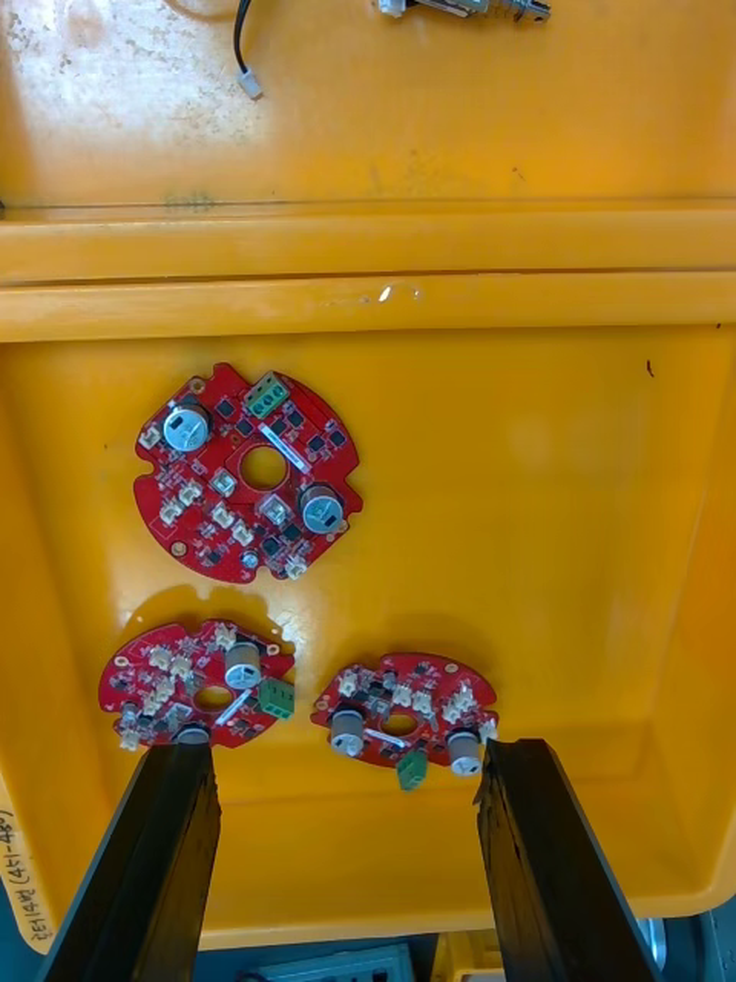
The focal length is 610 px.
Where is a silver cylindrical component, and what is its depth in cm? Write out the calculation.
Pixel: (345, 731)
Edge pixels: (346, 709), (346, 755)
Apparent span = 755 − 709 = 46 px
Actual span ≈ 2.3 cm
Distance = focal length × actual span ÷ apparent span = 610 × 2.3 ÷ 46 = 30.5 cm
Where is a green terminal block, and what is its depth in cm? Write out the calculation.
Pixel: (269, 393)
Edge pixels: (251, 412), (280, 383)
Apparent span = √((280 − 251)² + (412 − 383)²) = 41 px
Actual span ≈ 1.6 cm
Distance = focal length × actual span ÷ apparent span = 610 × 1.6 ÷ 41 = 23.8 cm
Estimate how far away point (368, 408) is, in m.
0.251
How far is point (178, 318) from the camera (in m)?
0.172
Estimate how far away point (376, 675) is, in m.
0.293
